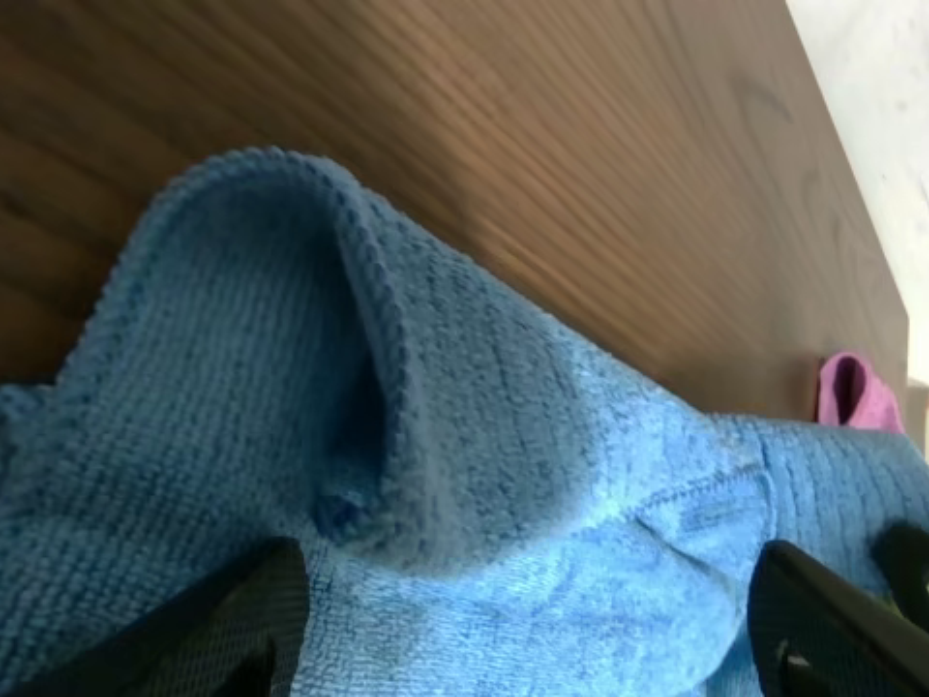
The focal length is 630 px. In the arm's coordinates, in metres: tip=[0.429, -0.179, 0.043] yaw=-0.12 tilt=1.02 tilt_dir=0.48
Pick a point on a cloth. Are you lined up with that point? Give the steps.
Cloth: pixel (318, 390)
Spot straight below the gripper: (306, 521)
Gap right in the image ≈ -0.013 m
Gap up in the image ≈ 0.027 m
Image right, in the arm's axes = (cos(yaw), sin(yaw)) = (cos(-0.12), sin(-0.12)) = (0.993, -0.120)
Image up, in the arm's axes = (-sin(yaw), cos(yaw)) = (0.120, 0.993)
Move = gap right * image right + gap up * image up = -0.013 * (0.993, -0.120) + 0.027 * (0.120, 0.993) = (-0.010, 0.028) m
Goal = tip + move = (0.429, -0.179) + (-0.010, 0.028) = (0.419, -0.151) m
Length of the move = sqrt((-0.010)^2 + 0.028^2) = 0.030 m
Lined up (within 0.02 m)? 0.030 >= 0.02, so no
